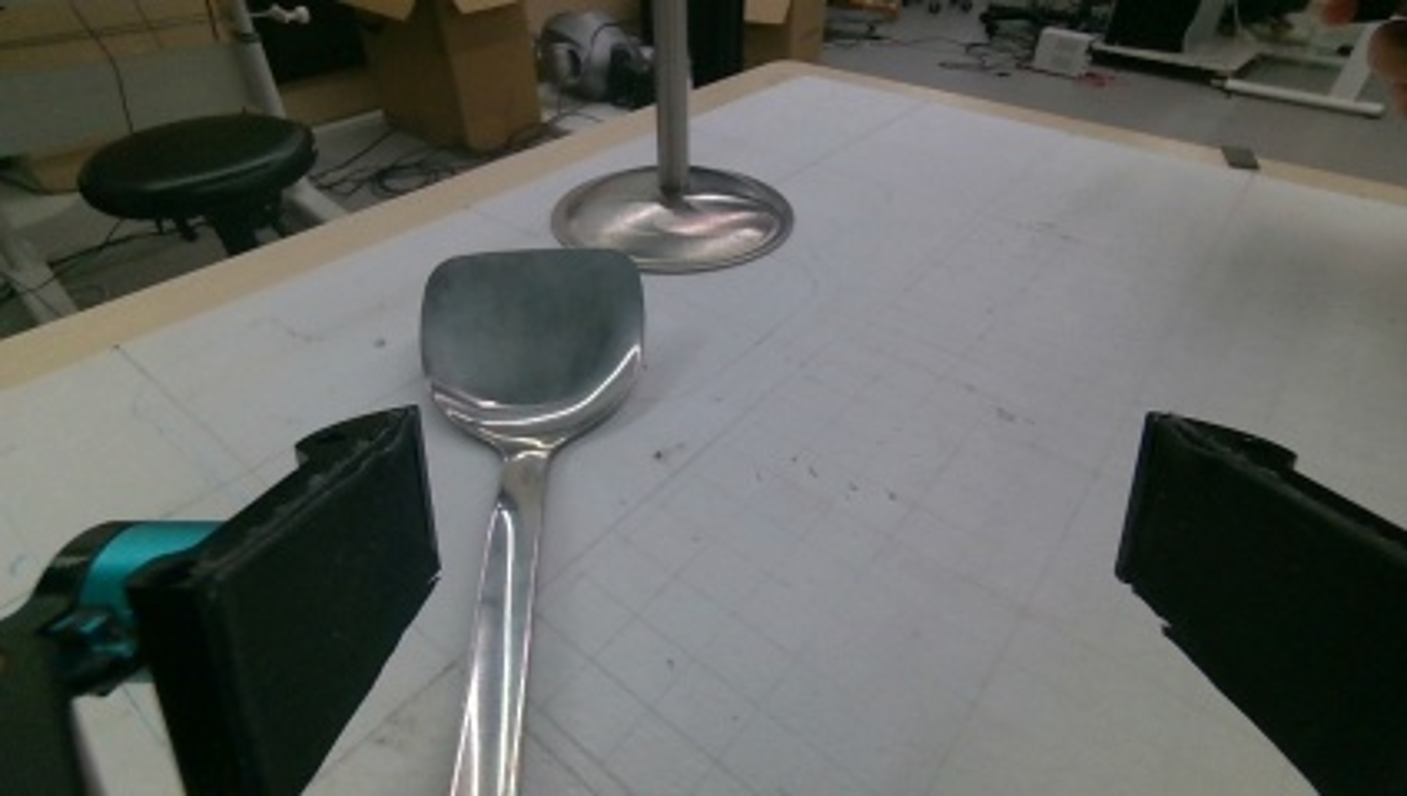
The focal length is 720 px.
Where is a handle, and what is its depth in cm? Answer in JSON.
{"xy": [489, 731], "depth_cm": 19.0}
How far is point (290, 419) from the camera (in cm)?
29.3
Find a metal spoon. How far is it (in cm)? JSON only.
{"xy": [529, 313], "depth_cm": 30.6}
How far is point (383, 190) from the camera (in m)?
1.990
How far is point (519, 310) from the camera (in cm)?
30.6
